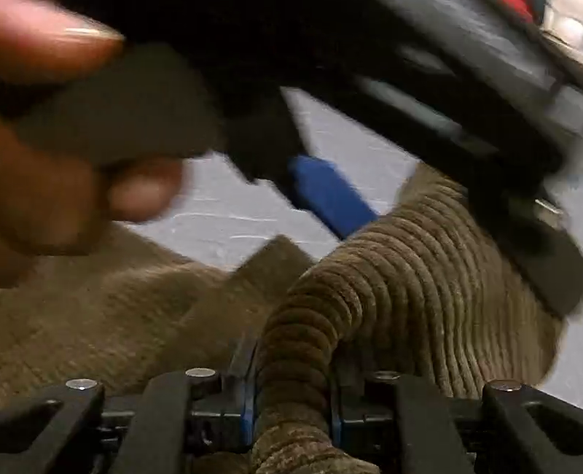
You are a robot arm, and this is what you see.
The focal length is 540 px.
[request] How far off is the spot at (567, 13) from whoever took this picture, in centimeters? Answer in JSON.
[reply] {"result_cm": 131.1}
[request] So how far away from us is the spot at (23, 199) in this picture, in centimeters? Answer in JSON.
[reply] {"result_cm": 10.7}
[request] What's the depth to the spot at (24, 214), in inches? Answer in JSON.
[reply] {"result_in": 4.3}
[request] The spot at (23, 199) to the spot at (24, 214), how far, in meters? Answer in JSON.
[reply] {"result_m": 0.004}
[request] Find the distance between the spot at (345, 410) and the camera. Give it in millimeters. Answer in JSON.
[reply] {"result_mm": 94}
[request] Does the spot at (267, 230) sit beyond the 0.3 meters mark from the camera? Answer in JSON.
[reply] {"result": true}
